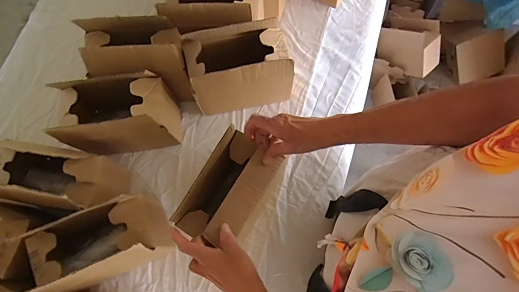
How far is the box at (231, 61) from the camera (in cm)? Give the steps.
Edge pixels: (189, 81), (294, 61)
Real size ~ 19.6 cm
Size in pixels = sqrt((294 - 189)**2 + (81 - 61)**2) = 107 px
Focal length ~ 330 px
Depth = focal length * real size / size in pixels = 330 * 19.6 / 107 = 60.4 cm
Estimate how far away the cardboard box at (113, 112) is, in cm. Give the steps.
Edge pixels: (45, 130), (180, 112)
Real size ~ 24.7 cm
Size in pixels = sqrt((180 - 45)**2 + (130 - 112)**2) = 136 px
Depth = focal length * real size / size in pixels = 330 * 24.7 / 136 = 59.9 cm
